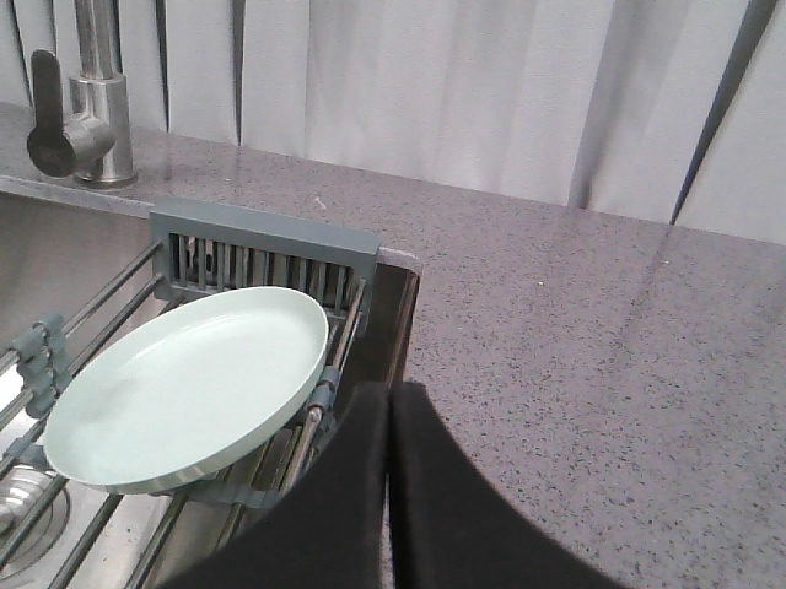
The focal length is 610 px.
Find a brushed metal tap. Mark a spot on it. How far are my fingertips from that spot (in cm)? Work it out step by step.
Where the fingertips would meet: pixel (394, 424), depth ≈ 12.0 cm
Brushed metal tap: pixel (86, 144), depth ≈ 49.0 cm
Ahead = object depth - fingertip depth = 49.0 - 12.0 = 37.0 cm
Right of the fingertips ≈ -24.7 cm
Down from the fingertips ≈ -13.4 cm
Straight-line distance = sqrt(ahead^2 + right^2 + down^2) = sqrt(37.0^2 + (-24.7)^2 + (-13.4)^2) = 46.5 cm
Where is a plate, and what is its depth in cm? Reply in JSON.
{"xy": [189, 393], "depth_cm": 40.8}
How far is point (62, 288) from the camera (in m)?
0.570
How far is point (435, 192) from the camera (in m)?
0.648
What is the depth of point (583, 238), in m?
0.593
